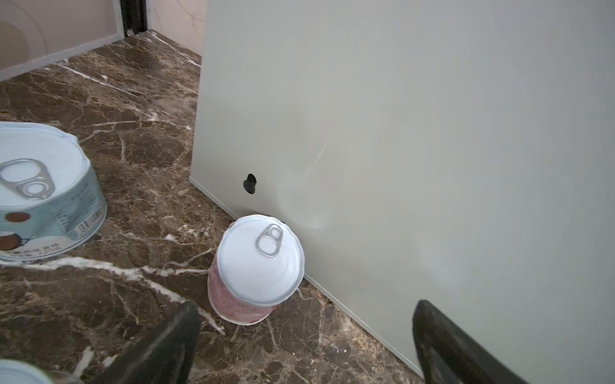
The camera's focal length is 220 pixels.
shallower of point (492, 32) and point (383, 353): Point (492, 32)
Euclidean distance point (308, 355) to point (492, 32): 25.3 cm
point (308, 355) distance to camera: 20.8 cm
camera range to point (96, 313): 16.2 cm
point (235, 61)/point (360, 372) farther from lens: Point (360, 372)
measured distance point (235, 61) to point (96, 313): 20.4 cm
camera range to point (270, 172): 19.1 cm
Distance (point (360, 372), point (383, 353)): 3.9 cm
